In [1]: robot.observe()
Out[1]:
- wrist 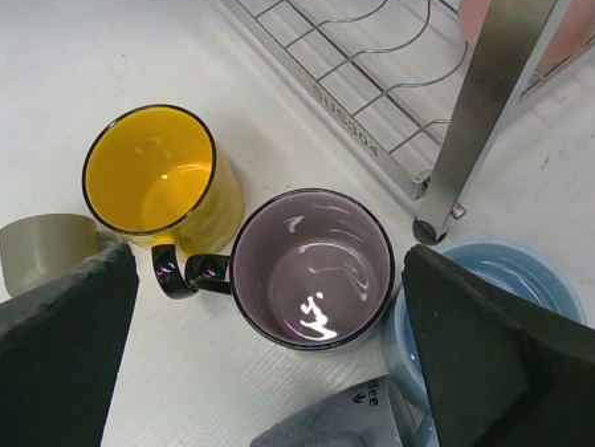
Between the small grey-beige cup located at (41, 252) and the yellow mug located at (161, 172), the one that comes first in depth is the small grey-beige cup.
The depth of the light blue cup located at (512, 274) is 275 mm.
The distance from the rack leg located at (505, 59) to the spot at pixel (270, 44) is 213 mm.
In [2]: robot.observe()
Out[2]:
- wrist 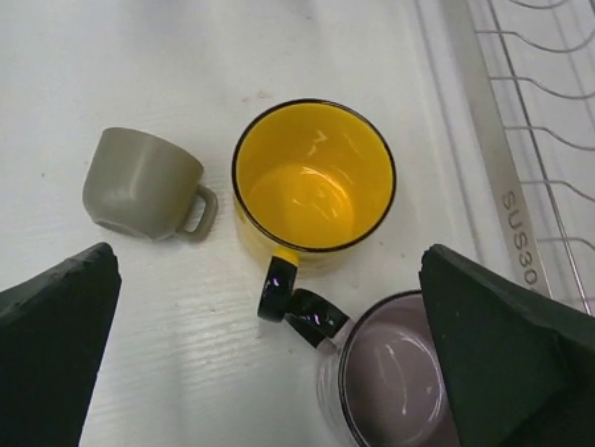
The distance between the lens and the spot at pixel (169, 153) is 295 mm.
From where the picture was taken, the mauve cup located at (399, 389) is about 319 mm away.
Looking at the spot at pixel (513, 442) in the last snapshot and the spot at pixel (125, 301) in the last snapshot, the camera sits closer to the spot at pixel (513, 442) in the last snapshot.
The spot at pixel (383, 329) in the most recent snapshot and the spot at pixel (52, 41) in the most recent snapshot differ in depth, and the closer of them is the spot at pixel (383, 329) in the most recent snapshot.
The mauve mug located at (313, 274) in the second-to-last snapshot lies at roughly 354 mm from the camera.
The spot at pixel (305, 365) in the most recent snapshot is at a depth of 327 mm.
